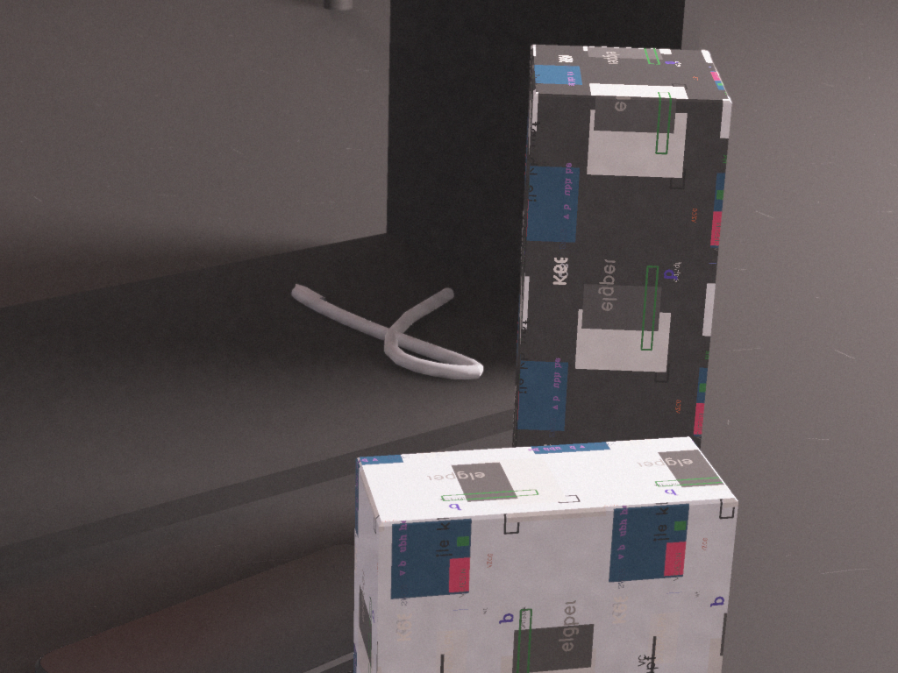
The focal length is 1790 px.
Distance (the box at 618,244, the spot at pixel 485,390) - 0.221 metres
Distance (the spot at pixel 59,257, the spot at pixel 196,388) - 0.233 metres
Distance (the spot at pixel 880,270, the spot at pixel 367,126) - 0.425 metres
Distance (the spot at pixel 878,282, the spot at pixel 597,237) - 0.442 metres
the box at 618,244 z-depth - 0.642 metres
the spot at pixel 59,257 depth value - 1.037 metres
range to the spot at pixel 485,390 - 0.851 metres
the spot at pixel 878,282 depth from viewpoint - 1.037 metres
